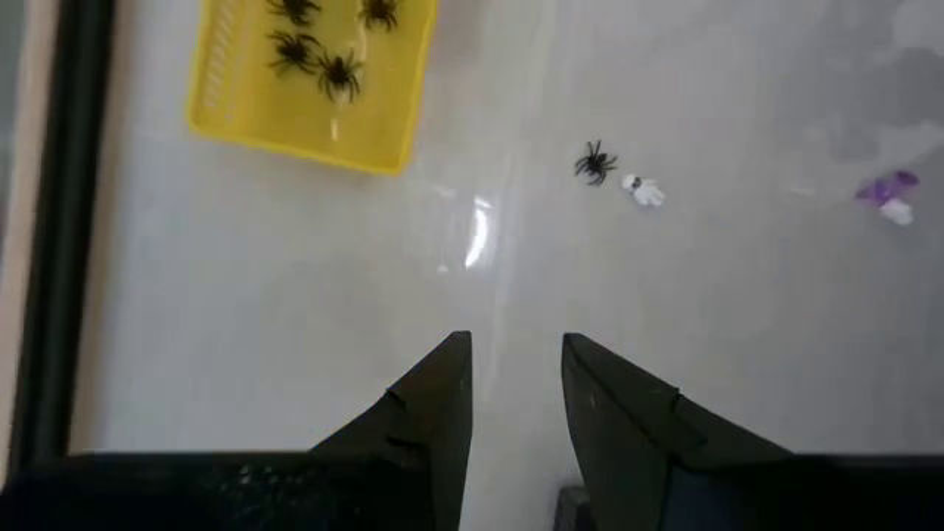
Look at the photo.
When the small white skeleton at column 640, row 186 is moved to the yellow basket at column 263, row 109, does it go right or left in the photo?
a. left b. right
a
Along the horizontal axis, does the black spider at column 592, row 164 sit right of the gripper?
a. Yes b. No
a
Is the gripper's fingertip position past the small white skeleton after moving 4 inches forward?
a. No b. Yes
a
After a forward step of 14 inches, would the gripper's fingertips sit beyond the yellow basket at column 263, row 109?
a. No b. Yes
b
